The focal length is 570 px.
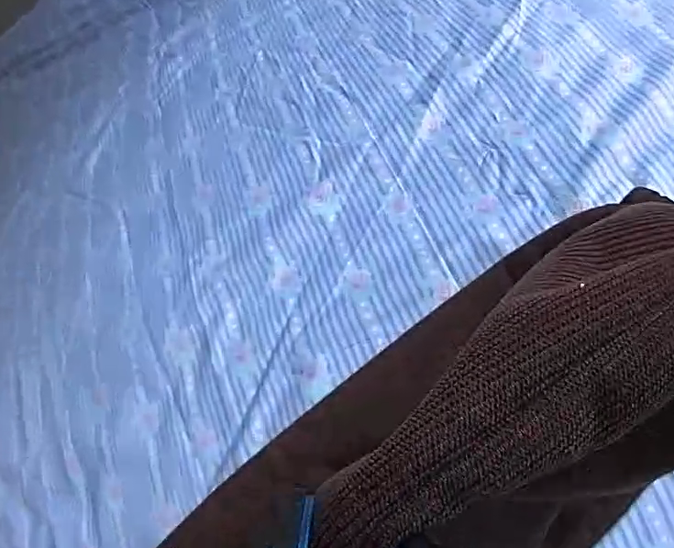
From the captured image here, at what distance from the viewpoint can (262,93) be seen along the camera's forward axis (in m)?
0.564

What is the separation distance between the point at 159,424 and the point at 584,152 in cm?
38.8

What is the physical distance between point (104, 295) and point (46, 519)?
233mm

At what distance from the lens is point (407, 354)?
0.343 metres

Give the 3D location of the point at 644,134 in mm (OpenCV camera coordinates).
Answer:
(213, -104, 348)

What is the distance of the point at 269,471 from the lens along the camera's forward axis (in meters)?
0.347

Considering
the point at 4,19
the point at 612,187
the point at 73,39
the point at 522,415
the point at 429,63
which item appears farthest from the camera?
the point at 4,19

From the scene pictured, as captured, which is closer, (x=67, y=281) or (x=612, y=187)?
(x=612, y=187)

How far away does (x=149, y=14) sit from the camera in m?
0.858

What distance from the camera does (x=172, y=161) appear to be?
1.921 ft

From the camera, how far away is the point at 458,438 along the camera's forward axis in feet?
0.326

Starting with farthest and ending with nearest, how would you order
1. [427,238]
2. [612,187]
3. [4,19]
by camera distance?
[4,19] > [427,238] > [612,187]

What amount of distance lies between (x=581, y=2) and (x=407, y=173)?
0.766 ft

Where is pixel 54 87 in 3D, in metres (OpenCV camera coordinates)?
(-0.526, -0.365, 0.931)

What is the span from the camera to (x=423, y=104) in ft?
1.483

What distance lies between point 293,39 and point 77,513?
20.87 inches

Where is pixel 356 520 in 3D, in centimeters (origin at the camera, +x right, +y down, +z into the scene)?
(0.4, 4.6, 9.9)

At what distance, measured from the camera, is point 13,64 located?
110.0 centimetres

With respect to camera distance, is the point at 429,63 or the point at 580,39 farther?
the point at 429,63

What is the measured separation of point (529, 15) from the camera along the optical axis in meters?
0.449

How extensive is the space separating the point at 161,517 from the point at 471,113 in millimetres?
399

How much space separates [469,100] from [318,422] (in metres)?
0.276

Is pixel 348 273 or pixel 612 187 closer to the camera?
pixel 612 187
